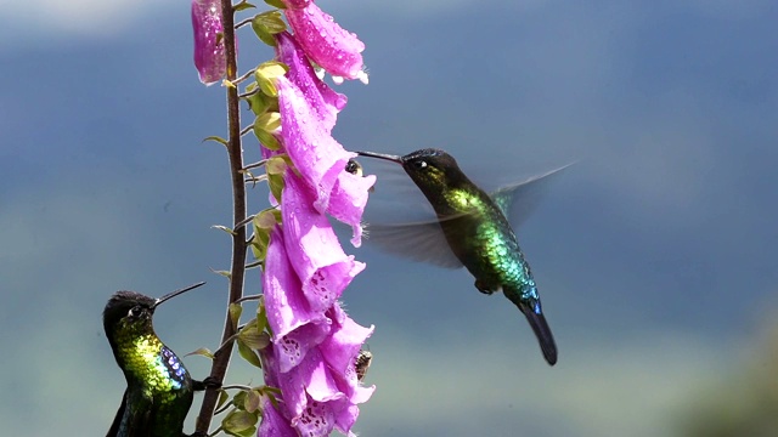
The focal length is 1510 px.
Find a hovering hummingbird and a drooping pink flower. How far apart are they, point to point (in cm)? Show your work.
Hovering hummingbird: pixel (467, 233), depth ≈ 62.3 cm
Drooping pink flower: pixel (309, 81), depth ≈ 48.7 cm
Difference in the image plane ≈ 7.7 cm
Depth difference = 62.3 - 48.7 = 13.6 cm
Total distance = √(difference in the image plane² + depth difference²) = √(7.7² + 13.6²) = 15.6 cm
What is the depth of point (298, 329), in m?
0.47
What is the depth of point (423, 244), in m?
0.62
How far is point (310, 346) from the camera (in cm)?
47.2
